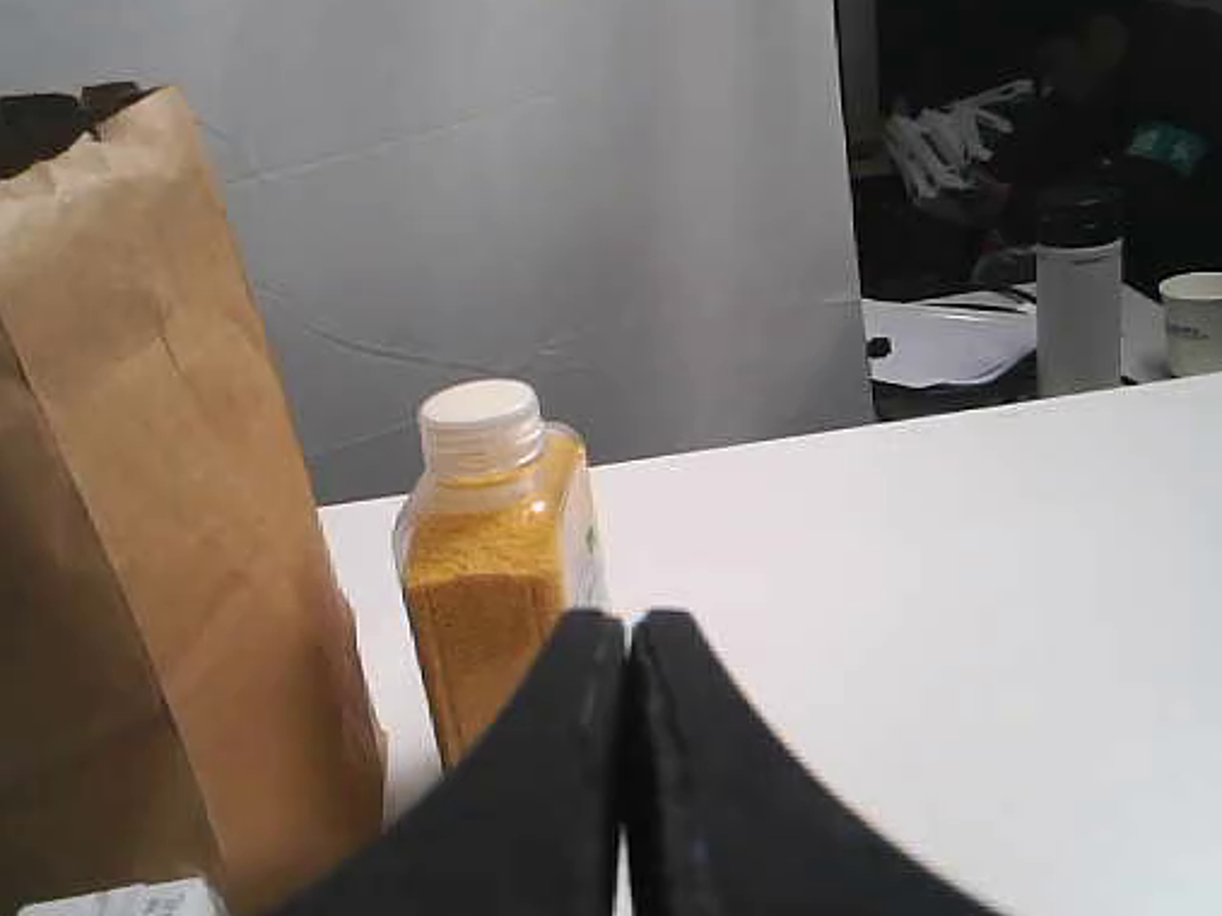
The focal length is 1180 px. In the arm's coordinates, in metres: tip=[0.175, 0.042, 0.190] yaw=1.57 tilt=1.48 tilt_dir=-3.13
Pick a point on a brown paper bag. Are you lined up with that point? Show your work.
Brown paper bag: pixel (61, 521)
Where the gripper would land if lowered vertically: below the image
Gap right in the image ≈ -0.136 m
Gap up in the image ≈ 0.152 m
Image right, in the arm's axes = (cos(yaw), sin(yaw)) = (cos(1.57), sin(1.57)) = (0.001, 1.000)
Image up, in the arm's axes = (-sin(yaw), cos(yaw)) = (-1.000, 0.001)
Move = gap right × image right + gap up × image up = -0.136 × (0.001, 1.000) + 0.152 × (-1.000, 0.001) = (-0.152, -0.136) m
New position = tip + move = (0.175, 0.042) + (-0.152, -0.136) = (0.023, -0.094) m
Length of the move = √((-0.152)² + (-0.136)²) = 0.204 m
Lined up (within 0.02 m)? 0.204 ≥ 0.02, so no
